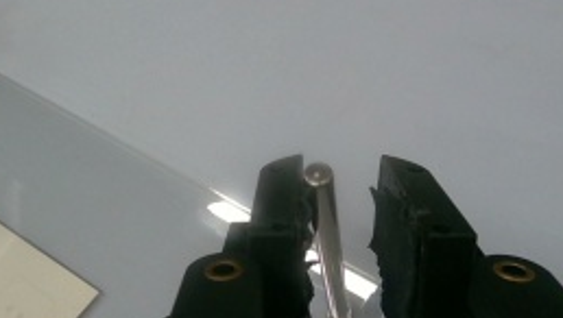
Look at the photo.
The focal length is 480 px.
[request] Please tell me the depth of the spot at (14, 157) as seen from the camera.
1: 65.0 cm 2: 111.8 cm 3: 22.0 cm 4: 37.8 cm
[reply] 3: 22.0 cm
[request] Estimate, in the real 3D scene, the distance from the spot at (522, 197) to the spot at (14, 157).
1: 45.6 cm 2: 21.4 cm
[reply] 2: 21.4 cm
[request] the depth at the spot at (243, 33)?
1: 25.5 cm 2: 52.6 cm
[reply] 1: 25.5 cm
[request] What is the distance between the camera and the spot at (535, 46)?
1: 32.9 cm 2: 20.8 cm
[reply] 2: 20.8 cm
[request] Who's farther from the camera here, the spot at (483, 53) or the spot at (522, 197)?
1: the spot at (483, 53) 2: the spot at (522, 197)
[reply] 1: the spot at (483, 53)
[request] The spot at (354, 286) — depth?
1: 24.7 cm 2: 14.4 cm 3: 8.5 cm
[reply] 2: 14.4 cm
[request] How far away does the spot at (420, 27) sit from the point where this was shot?
1: 36.3 cm 2: 56.9 cm 3: 23.2 cm 4: 14.8 cm
[reply] 3: 23.2 cm
